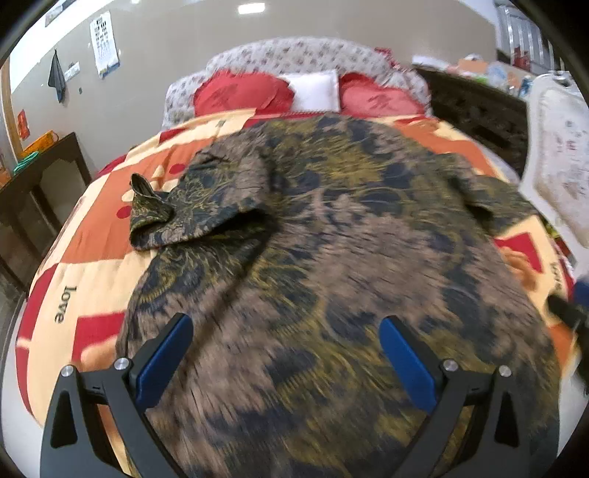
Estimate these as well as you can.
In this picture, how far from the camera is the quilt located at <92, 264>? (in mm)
218

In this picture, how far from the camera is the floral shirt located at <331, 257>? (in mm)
203

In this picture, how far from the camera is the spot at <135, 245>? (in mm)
230

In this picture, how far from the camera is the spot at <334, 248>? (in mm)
211

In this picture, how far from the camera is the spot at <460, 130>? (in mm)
796

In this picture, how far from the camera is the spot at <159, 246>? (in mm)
227

